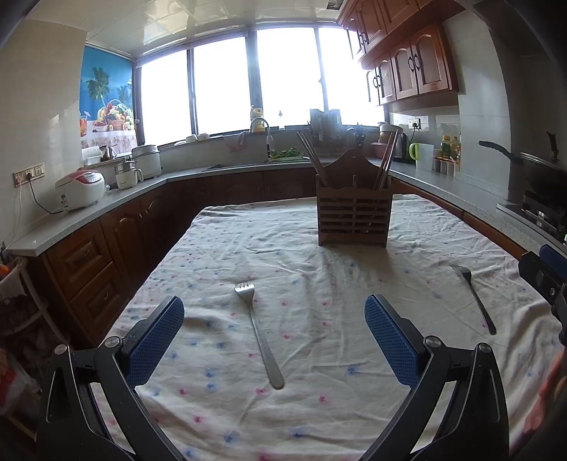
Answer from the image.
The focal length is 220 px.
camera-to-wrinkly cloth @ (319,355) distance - 19.9 centimetres
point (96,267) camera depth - 75.6 centimetres
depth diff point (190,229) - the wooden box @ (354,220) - 17.6 centimetres
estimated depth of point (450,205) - 54.9 centimetres
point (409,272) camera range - 30.7 centimetres
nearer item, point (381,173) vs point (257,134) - point (381,173)
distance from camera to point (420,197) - 64.0 centimetres
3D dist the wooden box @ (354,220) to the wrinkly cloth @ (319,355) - 26.6 centimetres
